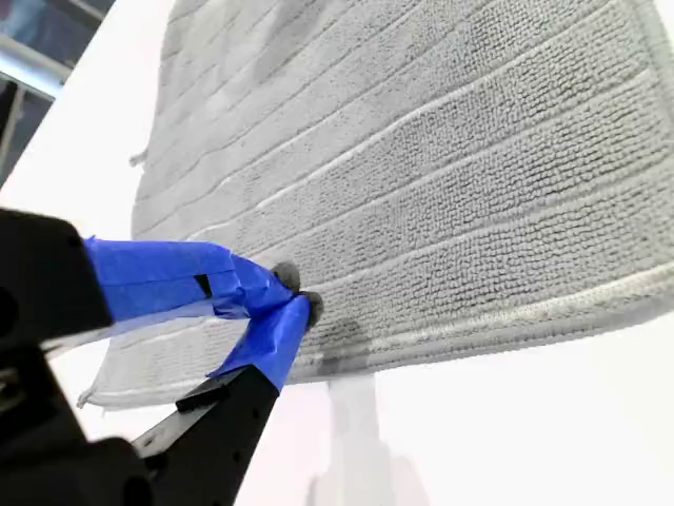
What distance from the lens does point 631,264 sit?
0.101m

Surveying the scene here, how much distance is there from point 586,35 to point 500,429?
0.101 m

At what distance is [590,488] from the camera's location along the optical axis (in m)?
0.095

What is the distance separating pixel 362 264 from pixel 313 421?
0.172ft

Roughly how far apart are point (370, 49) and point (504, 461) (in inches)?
5.84

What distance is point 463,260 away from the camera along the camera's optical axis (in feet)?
0.423

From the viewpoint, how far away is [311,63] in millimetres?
210

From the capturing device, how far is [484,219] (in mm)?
128

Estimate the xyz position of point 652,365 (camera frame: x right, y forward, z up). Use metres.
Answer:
(0.061, 0.094, -0.022)

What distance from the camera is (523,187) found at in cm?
12.3

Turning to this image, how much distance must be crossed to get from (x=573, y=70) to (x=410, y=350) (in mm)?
85

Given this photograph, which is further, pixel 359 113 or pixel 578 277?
pixel 359 113

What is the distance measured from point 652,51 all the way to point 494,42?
0.044 metres

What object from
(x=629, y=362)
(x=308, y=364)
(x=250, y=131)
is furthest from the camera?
(x=250, y=131)

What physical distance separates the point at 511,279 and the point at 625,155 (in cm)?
3.8

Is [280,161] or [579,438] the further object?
[280,161]

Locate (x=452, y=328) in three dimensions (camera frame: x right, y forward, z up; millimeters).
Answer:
(29, 125, -20)

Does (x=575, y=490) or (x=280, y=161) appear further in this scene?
(x=280, y=161)

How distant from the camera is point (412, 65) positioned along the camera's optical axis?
164 millimetres

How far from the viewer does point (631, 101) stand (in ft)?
0.365

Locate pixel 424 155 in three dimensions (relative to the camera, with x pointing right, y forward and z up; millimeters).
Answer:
(26, 148, 30)

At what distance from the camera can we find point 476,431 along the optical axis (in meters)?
0.115

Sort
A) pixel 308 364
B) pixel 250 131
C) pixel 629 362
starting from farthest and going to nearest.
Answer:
pixel 250 131, pixel 308 364, pixel 629 362
